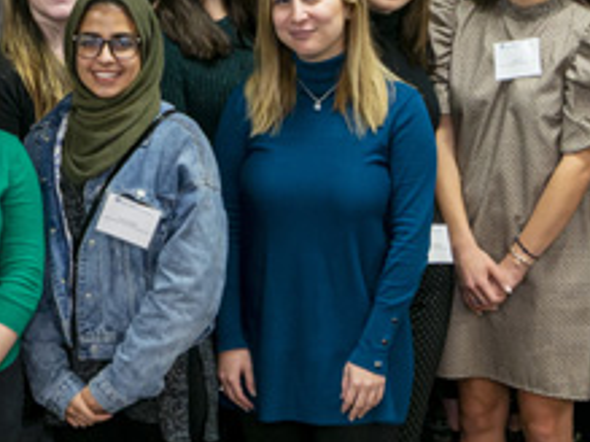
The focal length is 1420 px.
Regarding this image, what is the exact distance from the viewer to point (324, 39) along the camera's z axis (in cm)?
270

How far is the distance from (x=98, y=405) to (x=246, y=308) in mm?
383

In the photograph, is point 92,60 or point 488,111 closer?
point 92,60

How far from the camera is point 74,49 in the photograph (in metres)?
2.58

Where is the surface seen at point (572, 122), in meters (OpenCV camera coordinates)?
(0.55, -0.20, 2.98)

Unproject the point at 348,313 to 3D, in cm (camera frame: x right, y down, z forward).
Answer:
(10, 18, 273)

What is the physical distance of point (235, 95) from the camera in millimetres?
2801

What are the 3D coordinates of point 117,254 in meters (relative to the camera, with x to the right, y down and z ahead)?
(-0.33, 0.06, 2.62)

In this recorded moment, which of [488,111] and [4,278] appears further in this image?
[488,111]

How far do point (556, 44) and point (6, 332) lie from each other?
1.27 metres

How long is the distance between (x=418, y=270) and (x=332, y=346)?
214 millimetres

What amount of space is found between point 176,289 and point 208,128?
1.67 feet

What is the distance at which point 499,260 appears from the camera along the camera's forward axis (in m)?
3.08

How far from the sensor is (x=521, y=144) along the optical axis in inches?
119

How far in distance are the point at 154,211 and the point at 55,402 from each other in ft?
1.34

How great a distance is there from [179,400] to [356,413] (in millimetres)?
339

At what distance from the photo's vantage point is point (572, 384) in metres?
3.08

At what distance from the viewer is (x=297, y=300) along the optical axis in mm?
2729

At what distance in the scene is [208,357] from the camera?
2.74m

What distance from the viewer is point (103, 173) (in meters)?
2.61
